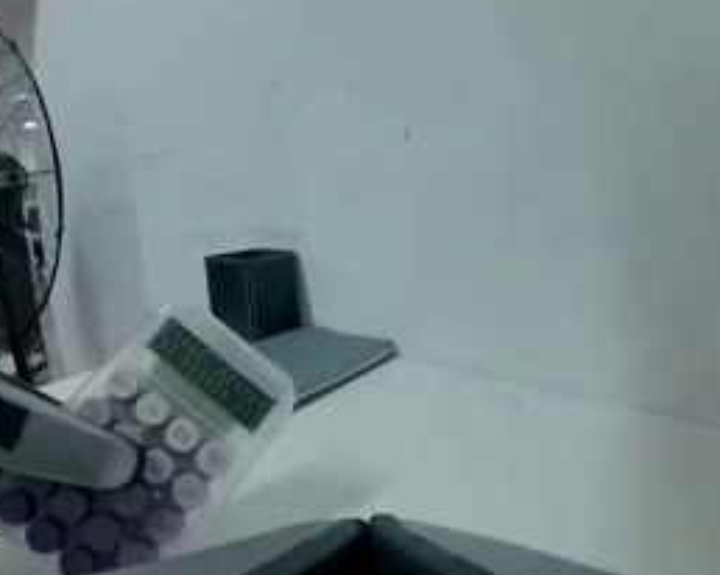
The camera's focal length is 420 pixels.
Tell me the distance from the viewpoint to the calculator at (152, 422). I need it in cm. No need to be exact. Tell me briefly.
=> Estimated at 18cm.
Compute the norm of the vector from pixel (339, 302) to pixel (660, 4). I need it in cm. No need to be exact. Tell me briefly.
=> Just about 50cm.
